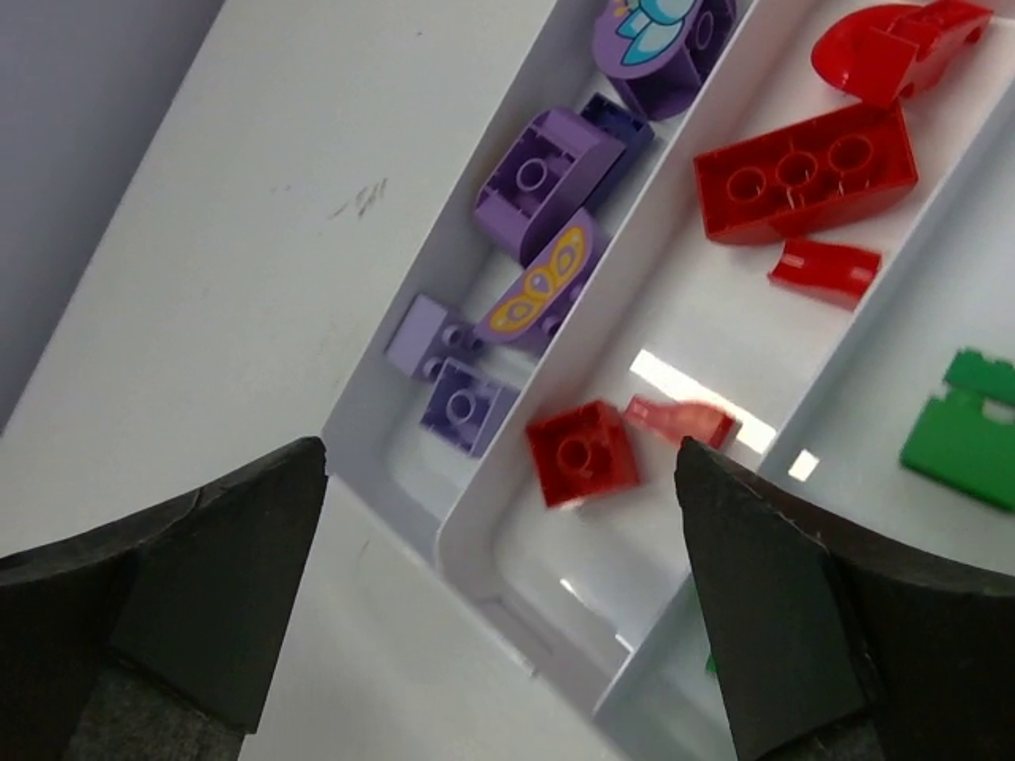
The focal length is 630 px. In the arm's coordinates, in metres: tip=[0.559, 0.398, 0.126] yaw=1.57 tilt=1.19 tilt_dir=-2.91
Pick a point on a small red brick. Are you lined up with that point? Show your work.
Small red brick: at (582, 455)
Going straight down, the gripper lands at: (620, 481)
Gap right in the image ≈ -0.016 m
Gap up in the image ≈ 0.010 m
Image right, in the arm's axes = (cos(yaw), sin(yaw)) = (cos(1.57), sin(1.57)) = (0.001, 1.000)
Image up, in the arm's axes = (-sin(yaw), cos(yaw)) = (-1.000, 0.001)
Move = gap right × image right + gap up × image up = -0.016 × (0.001, 1.000) + 0.010 × (-1.000, 0.001) = (-0.010, -0.016) m
New position = tip + move = (0.559, 0.398) + (-0.010, -0.016) = (0.549, 0.382) m
Length of the move = √((-0.010)² + (-0.016)²) = 0.019 m
Lined up (within 0.02 m)? 0.019 < 0.02, so yes
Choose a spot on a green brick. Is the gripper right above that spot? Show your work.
Green brick: at (960, 436)
Going straight down, the gripper lands at: (620, 481)
Gap right in the image ≈ 0.099 m
Gap up in the image ≈ 0.007 m
Image right, in the arm's axes = (cos(yaw), sin(yaw)) = (cos(1.57), sin(1.57)) = (0.001, 1.000)
Image up, in the arm's axes = (-sin(yaw), cos(yaw)) = (-1.000, 0.001)
Move = gap right × image right + gap up × image up = 0.099 × (0.001, 1.000) + 0.007 × (-1.000, 0.001) = (-0.007, 0.099) m
New position = tip + move = (0.559, 0.398) + (-0.007, 0.099) = (0.552, 0.497) m
Length of the move = √((-0.007)² + 0.099²) = 0.099 m
Lined up (within 0.02 m)? 0.099 ≥ 0.02, so no
